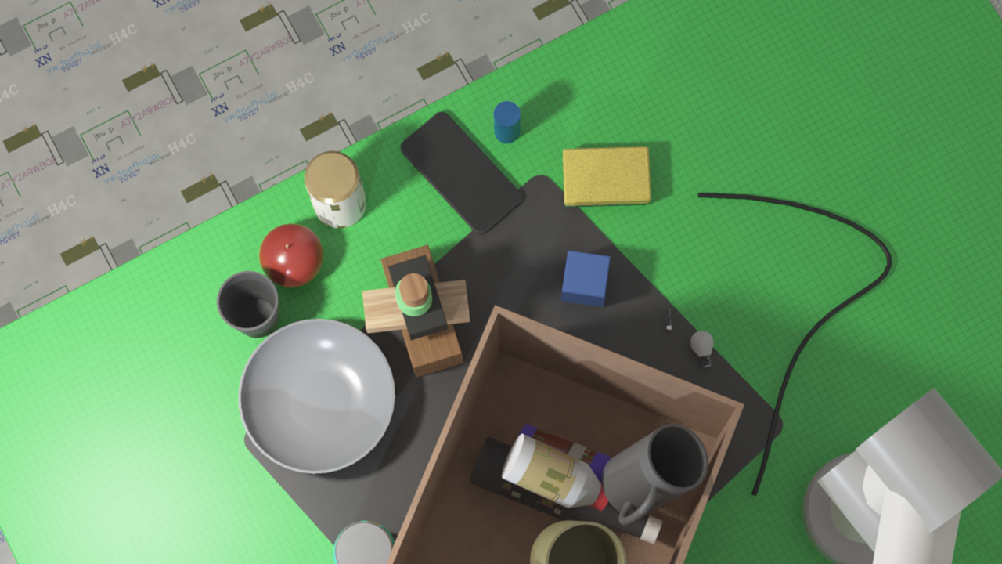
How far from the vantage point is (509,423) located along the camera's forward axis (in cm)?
235.8

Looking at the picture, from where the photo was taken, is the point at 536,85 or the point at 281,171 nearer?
the point at 536,85

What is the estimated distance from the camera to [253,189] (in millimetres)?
3215

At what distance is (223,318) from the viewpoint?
229.9 cm

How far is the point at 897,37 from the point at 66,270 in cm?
144.8

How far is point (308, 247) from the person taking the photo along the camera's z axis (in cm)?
234.8

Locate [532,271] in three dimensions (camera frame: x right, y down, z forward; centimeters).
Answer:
(4.0, -1.3, 240.6)

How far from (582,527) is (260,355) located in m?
0.459

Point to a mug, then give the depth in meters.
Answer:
(640, 479), 2.119 meters

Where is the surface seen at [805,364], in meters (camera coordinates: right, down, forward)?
(0.376, 0.102, 2.377)

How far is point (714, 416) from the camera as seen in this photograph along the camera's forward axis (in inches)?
87.88

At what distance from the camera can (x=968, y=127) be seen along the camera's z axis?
96.42 inches

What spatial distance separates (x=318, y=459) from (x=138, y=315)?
296 mm

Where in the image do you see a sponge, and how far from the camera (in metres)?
(607, 176), 2.409 metres

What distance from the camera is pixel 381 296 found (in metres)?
2.312

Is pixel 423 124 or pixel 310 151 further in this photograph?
pixel 310 151

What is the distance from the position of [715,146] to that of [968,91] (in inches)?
13.16

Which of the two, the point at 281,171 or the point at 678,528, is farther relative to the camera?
the point at 281,171

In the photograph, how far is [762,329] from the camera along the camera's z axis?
2.388 meters
